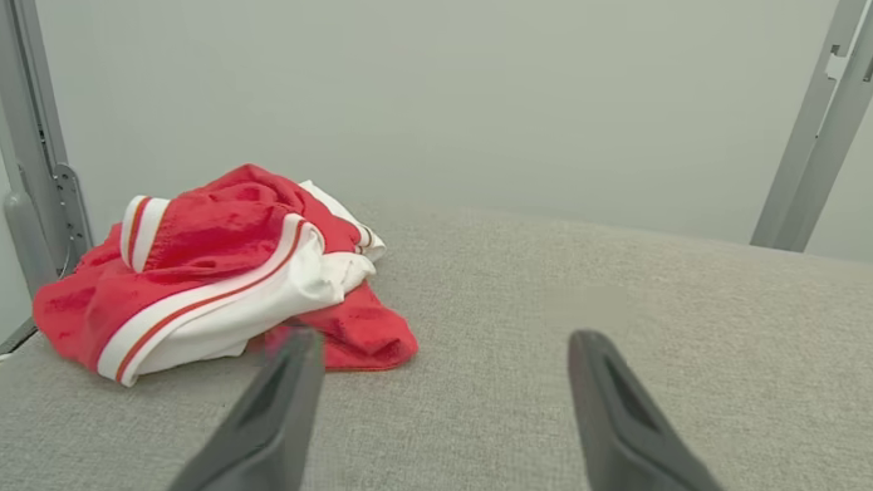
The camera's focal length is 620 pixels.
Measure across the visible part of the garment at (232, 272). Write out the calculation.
Physical size ~ 18.8 cm
Edge pixels: (51, 284), (374, 263)
Size in the image = sqrt((374 - 51)**2 + (284 - 263)**2) = 324 px
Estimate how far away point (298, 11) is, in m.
0.742
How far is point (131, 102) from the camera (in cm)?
82.8
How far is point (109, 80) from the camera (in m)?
0.816
